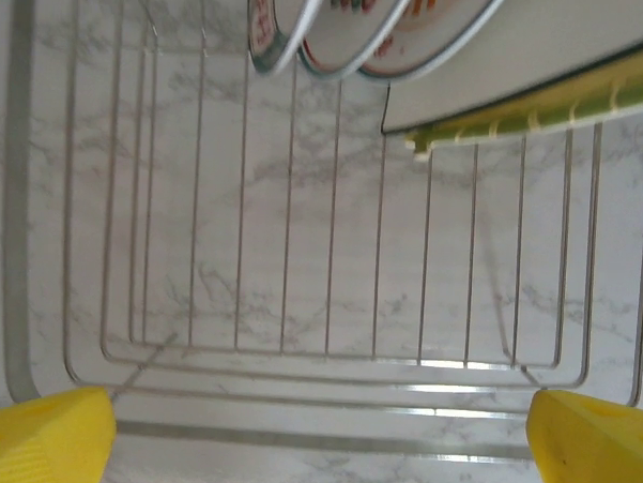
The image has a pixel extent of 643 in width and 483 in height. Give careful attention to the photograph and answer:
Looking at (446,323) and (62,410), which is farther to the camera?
(446,323)

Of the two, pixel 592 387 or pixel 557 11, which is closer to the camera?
pixel 557 11

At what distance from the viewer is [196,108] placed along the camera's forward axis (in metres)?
0.299

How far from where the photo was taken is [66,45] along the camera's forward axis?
301mm

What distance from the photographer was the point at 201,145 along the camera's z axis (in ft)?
0.981

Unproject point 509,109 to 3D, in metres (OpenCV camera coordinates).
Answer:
(0.094, -0.066, 0.211)

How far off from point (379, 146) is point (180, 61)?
15.4 centimetres

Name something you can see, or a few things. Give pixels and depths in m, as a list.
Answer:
- whitish square plate [553, 51]: 0.166 m
- striped yellow plate [532, 121]: 0.201 m

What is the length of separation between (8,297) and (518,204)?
37.1 cm

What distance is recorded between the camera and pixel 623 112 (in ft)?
0.558

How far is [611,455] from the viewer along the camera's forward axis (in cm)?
6.8

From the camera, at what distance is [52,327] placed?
300 mm

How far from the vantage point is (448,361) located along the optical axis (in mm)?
294

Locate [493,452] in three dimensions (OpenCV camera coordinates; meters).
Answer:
(0.122, 0.149, 0.294)

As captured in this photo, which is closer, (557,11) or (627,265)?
(557,11)

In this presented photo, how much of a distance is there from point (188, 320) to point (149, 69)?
0.182 metres

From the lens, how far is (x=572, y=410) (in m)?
0.078

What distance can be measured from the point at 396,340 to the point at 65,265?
24.3 cm
